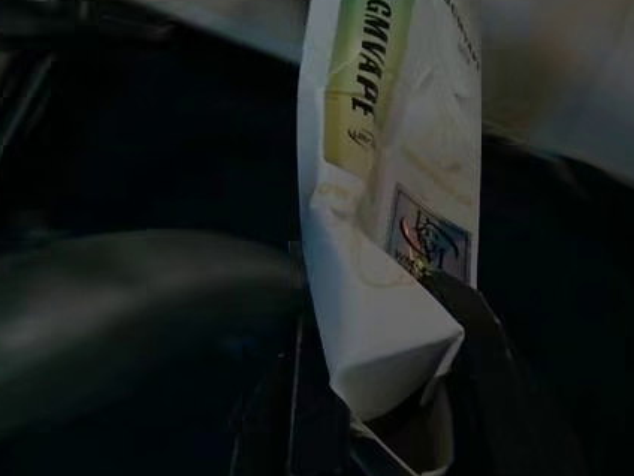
<question>Depth check: which is nearer the camera, the surface at (51, 376) or the surface at (453, 321)?</question>
<answer>The nearer one is the surface at (453, 321).</answer>
<question>How far does the camera sit from the surface at (317, 268)?</question>
<answer>I'd say 7.7cm.</answer>
<question>How far away from the viewer does the surface at (302, 110) sit?</question>
<answer>It's roughly 9.7cm from the lens.</answer>
<question>I want to know how far the surface at (420, 388) is from the surface at (51, 376).</question>
<answer>Roughly 30.5cm.</answer>
<question>what depth is the surface at (604, 63) at</question>
<answer>That's 78.4cm.</answer>
<question>What's the length of the vector from the surface at (317, 268) to the surface at (334, 33)?</question>
<answer>Around 4.9cm.</answer>
